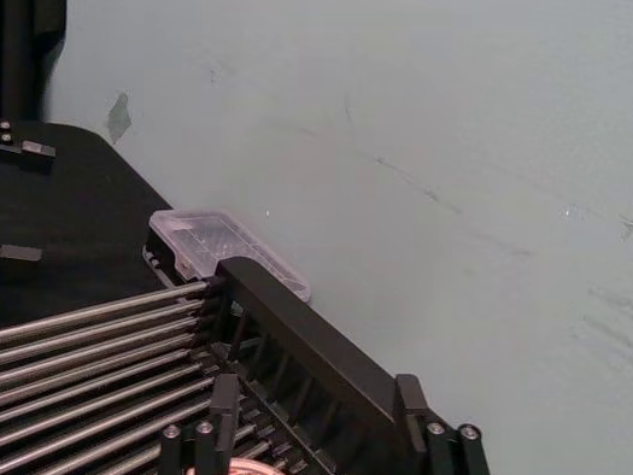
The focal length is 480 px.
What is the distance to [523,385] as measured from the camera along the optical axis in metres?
0.321

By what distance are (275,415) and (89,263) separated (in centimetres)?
24.8

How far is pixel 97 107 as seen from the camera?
79.0 centimetres

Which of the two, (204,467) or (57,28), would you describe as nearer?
(204,467)

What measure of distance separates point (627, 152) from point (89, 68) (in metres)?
0.809

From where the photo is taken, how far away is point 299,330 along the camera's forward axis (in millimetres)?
311

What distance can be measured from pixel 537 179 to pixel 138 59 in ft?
1.908

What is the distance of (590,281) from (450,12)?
0.204 meters

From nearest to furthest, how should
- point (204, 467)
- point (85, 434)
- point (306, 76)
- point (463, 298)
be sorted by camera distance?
point (204, 467)
point (85, 434)
point (463, 298)
point (306, 76)

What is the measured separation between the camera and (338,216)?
42.7 centimetres

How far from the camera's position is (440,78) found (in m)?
0.348

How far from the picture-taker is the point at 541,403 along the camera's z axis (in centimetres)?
31.3

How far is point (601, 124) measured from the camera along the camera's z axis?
0.280 metres

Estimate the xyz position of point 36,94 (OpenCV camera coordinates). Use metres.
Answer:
(-0.541, -0.276, 0.900)

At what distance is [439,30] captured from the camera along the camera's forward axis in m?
0.346

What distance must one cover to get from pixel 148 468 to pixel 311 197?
265 millimetres

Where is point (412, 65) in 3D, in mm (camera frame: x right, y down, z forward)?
(73, -130, 363)

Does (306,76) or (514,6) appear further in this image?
(306,76)

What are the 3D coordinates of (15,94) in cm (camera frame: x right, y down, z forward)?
(-55.3, -26.2, 85.2)

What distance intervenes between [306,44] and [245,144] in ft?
0.417

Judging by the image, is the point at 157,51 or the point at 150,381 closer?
the point at 150,381

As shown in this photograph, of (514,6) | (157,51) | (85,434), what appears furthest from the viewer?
(157,51)

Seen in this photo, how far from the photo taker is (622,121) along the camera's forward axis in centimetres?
27.2
